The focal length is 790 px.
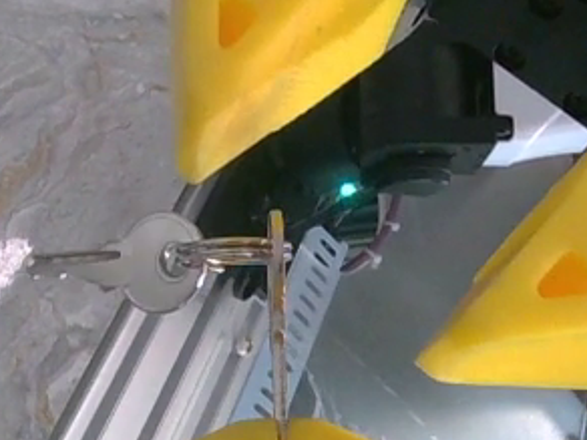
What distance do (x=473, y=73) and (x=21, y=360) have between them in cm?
24.8

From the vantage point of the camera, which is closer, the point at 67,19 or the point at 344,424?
the point at 67,19

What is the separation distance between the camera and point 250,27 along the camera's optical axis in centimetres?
9.4

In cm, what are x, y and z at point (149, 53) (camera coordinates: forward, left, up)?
(42.1, 7.8, 9.1)

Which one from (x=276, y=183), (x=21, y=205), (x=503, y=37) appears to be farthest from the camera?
(x=276, y=183)

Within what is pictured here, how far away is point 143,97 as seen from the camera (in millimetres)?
415

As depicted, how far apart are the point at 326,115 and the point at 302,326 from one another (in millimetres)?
136

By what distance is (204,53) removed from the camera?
94mm

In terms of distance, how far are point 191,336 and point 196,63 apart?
342 mm

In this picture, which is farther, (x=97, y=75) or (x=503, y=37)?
(x=97, y=75)

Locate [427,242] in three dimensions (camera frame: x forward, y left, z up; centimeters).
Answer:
(60.1, -10.0, -1.6)

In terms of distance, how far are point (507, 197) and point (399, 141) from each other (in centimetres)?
34.1

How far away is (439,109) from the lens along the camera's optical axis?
1.232 feet

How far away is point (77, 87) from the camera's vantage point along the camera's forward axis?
1.263 feet

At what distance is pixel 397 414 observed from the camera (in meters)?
0.55

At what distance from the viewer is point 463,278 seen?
633mm

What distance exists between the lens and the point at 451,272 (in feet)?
2.03

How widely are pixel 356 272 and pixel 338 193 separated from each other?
84 millimetres

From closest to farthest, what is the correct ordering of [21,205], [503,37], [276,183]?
1. [503,37]
2. [21,205]
3. [276,183]

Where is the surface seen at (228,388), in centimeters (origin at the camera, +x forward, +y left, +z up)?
(44.0, 3.6, -9.2)

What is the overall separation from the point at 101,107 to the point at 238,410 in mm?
182

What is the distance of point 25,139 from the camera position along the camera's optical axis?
1.184ft
